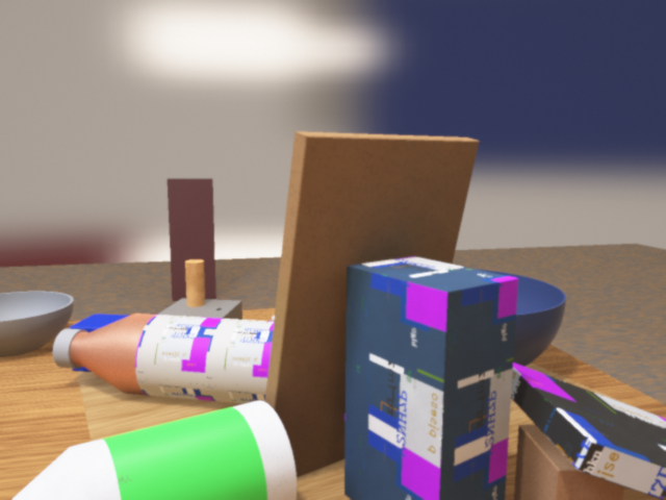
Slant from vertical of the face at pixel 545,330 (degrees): 10
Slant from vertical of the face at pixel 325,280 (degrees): 13
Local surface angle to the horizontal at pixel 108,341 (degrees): 57
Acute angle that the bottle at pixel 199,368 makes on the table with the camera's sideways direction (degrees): 10
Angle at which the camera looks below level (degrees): 9
